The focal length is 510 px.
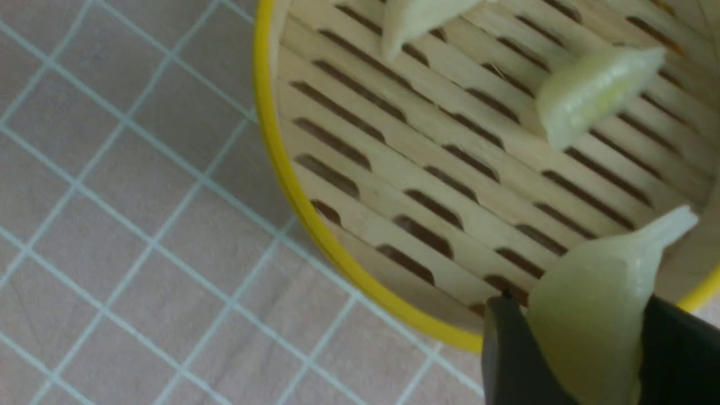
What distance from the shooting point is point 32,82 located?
0.261m

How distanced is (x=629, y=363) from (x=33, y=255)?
267 millimetres

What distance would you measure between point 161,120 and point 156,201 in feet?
0.136

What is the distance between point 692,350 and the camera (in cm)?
8.7

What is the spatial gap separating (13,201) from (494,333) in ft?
0.852

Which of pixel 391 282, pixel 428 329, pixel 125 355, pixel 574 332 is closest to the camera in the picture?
pixel 574 332

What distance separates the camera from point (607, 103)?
22.8 cm

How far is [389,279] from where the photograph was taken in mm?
233

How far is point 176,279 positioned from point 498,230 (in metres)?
0.159

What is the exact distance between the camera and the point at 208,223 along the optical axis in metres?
0.258

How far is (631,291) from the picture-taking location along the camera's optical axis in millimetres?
105

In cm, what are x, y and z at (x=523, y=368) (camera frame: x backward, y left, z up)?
(-8.6, -2.6, -2.6)

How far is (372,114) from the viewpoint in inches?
9.37

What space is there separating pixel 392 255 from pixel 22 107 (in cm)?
20.2

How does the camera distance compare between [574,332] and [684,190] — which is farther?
[684,190]

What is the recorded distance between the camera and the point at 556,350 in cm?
11.1

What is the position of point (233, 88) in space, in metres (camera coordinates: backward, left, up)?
(-0.263, 0.071, 0.064)

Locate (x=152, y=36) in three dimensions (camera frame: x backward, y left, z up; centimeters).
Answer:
(-26.3, 11.2, 9.0)

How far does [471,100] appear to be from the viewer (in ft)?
0.782

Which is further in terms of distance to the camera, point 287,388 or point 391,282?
point 287,388

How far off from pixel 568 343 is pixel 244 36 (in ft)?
0.730

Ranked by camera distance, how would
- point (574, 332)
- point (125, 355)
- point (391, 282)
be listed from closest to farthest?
point (574, 332), point (391, 282), point (125, 355)

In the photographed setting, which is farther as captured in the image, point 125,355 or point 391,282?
point 125,355
